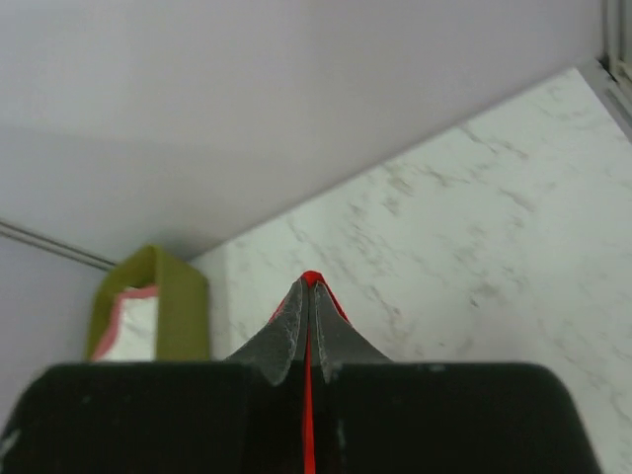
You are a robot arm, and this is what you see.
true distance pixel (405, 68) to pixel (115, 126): 52 centimetres
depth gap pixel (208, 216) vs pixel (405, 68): 30 centimetres
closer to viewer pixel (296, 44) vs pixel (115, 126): pixel (296, 44)
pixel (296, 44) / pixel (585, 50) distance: 48 centimetres
